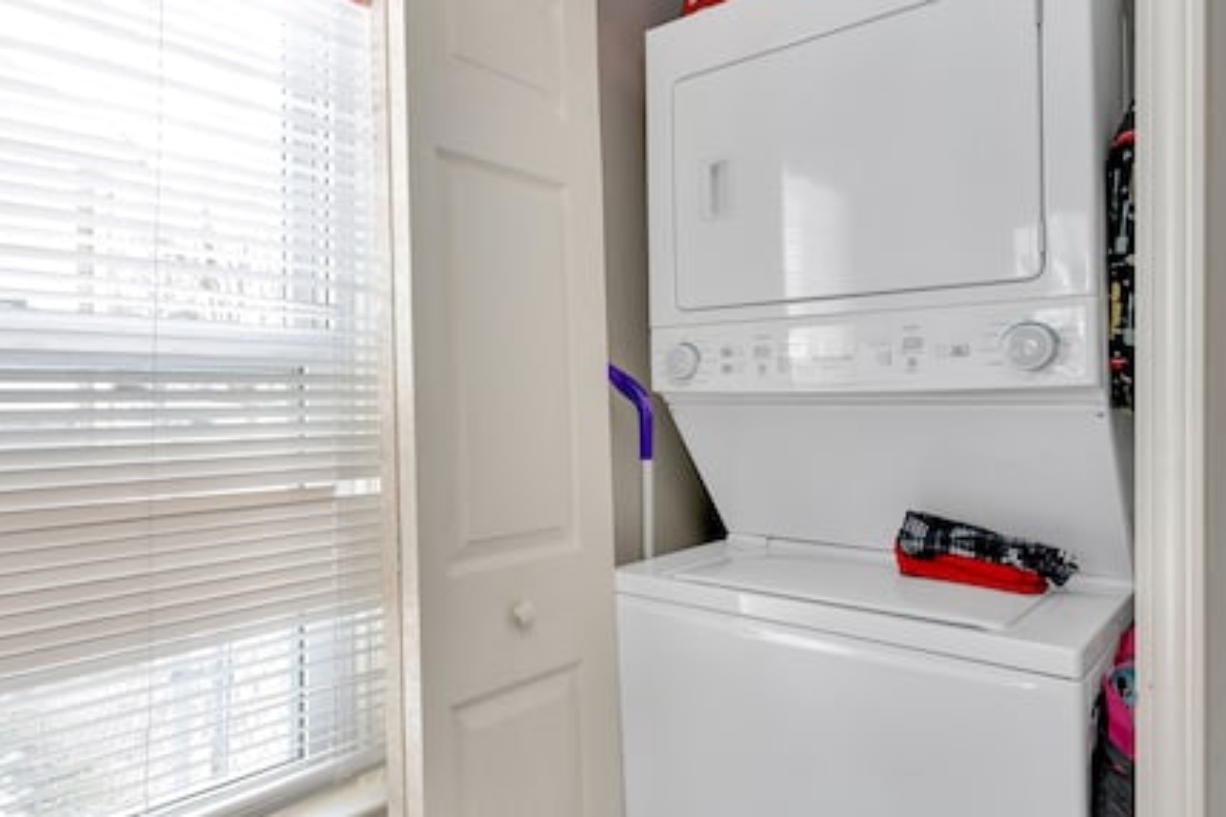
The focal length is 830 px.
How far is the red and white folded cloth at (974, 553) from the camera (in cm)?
148.6
